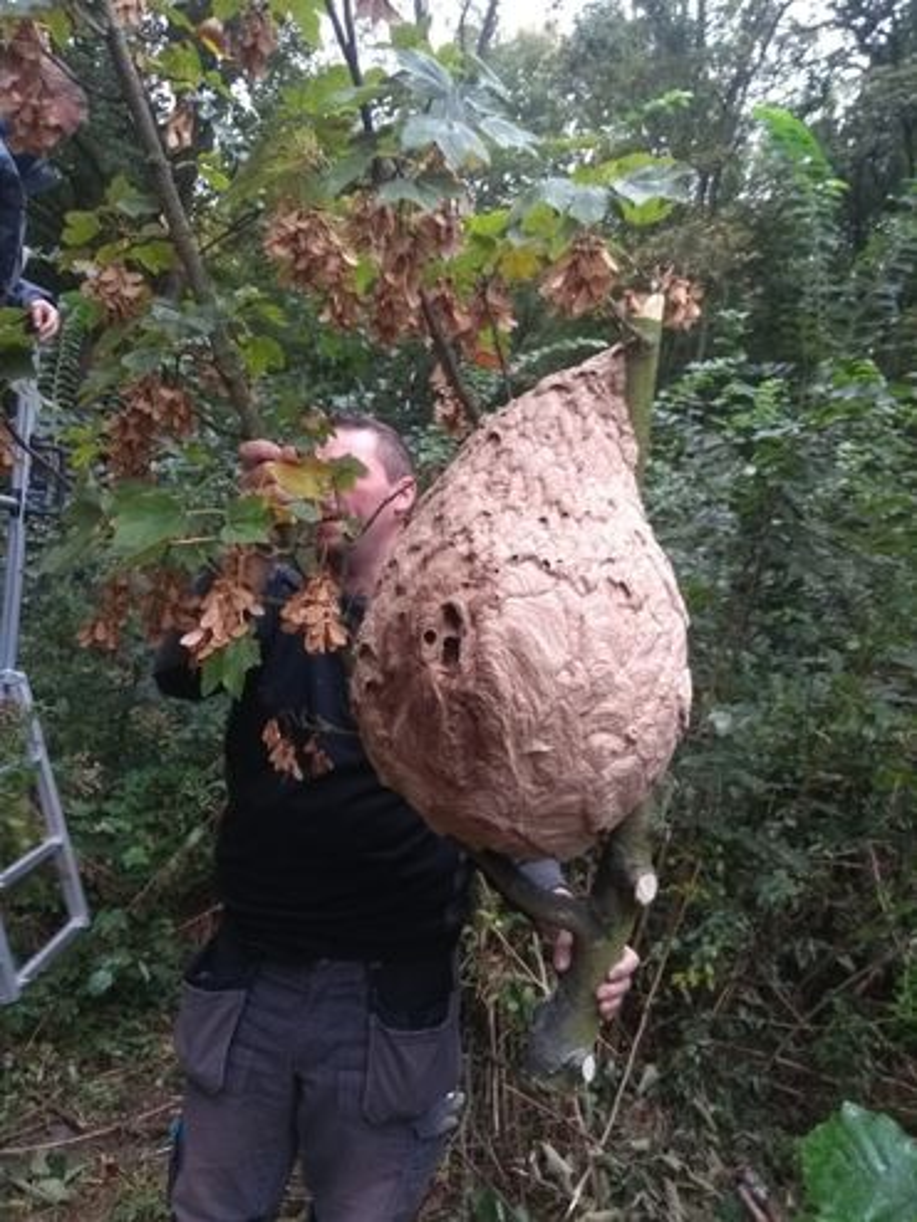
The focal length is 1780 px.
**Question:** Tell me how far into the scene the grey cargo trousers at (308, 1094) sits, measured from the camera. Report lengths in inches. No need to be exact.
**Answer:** 106in

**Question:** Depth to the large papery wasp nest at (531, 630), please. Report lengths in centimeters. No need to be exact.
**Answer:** 198cm

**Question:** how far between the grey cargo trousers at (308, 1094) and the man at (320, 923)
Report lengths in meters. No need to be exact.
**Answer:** 0.26m

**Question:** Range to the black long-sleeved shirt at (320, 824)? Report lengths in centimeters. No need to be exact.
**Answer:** 267cm

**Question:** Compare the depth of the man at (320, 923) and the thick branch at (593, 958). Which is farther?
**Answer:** The man

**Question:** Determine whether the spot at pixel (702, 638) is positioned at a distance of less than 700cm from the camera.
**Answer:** Yes

